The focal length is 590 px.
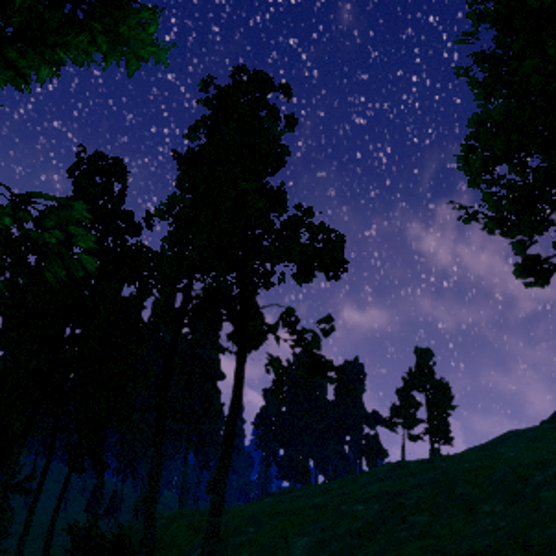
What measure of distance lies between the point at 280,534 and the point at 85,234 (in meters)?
47.1

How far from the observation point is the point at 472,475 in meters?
49.7

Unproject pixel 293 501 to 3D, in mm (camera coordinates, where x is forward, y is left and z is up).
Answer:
(64339, -475, -21208)

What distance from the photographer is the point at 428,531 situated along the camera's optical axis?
139 ft

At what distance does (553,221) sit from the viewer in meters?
18.6

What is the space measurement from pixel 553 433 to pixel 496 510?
2403 cm

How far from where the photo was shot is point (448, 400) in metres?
69.2

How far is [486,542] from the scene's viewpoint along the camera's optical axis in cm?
3696

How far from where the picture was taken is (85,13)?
1.91 metres

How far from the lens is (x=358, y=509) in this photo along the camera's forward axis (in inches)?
1940

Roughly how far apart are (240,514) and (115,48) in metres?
63.3

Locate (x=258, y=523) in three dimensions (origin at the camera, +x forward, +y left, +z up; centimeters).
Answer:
(4910, 225, -1797)

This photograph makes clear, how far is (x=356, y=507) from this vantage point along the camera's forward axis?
163 ft

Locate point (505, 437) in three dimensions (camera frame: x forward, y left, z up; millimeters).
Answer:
(69057, -21468, -14874)

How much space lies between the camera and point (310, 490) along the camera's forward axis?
2659 inches
